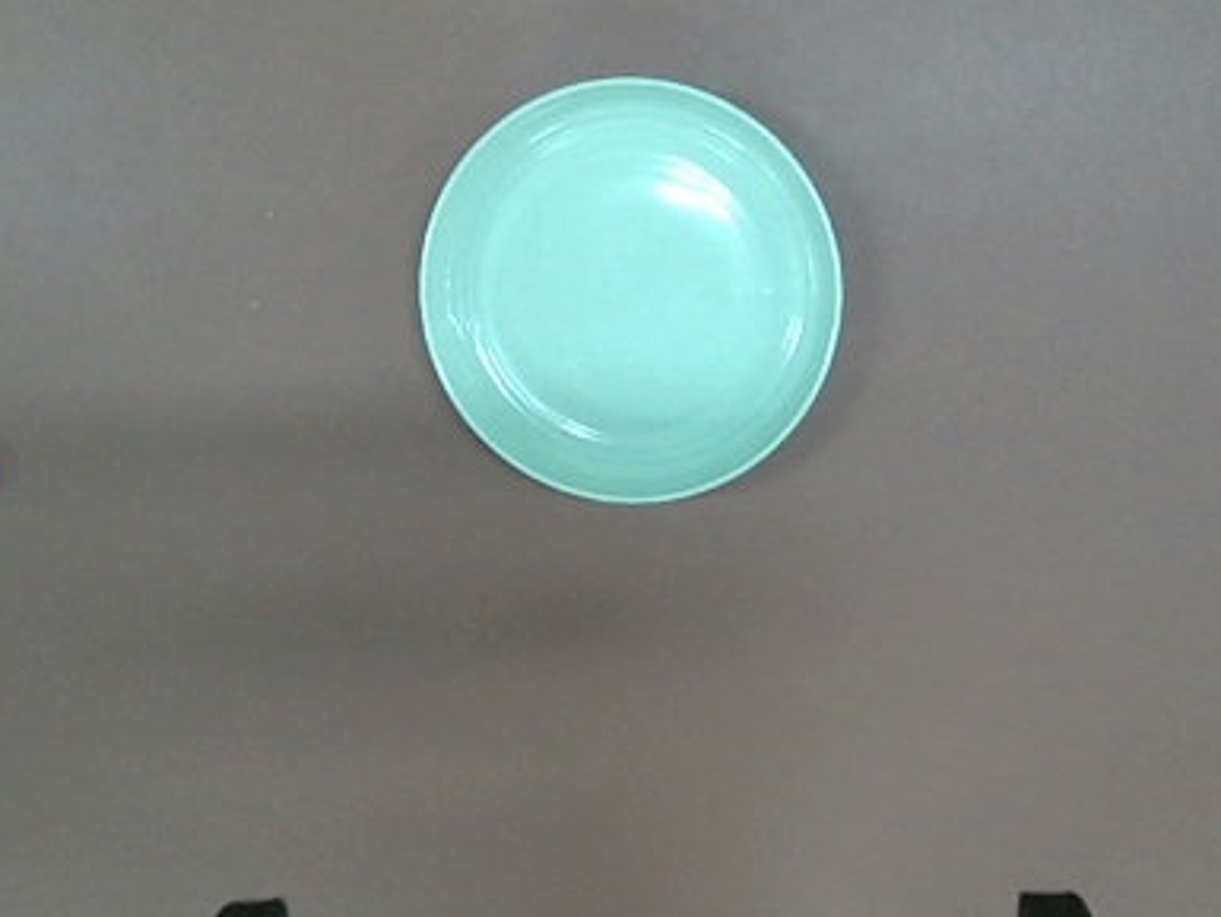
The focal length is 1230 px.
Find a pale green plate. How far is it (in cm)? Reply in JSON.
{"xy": [626, 268], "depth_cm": 59.4}
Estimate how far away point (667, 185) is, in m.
0.585
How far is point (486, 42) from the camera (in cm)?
57.7
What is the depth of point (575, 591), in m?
0.632
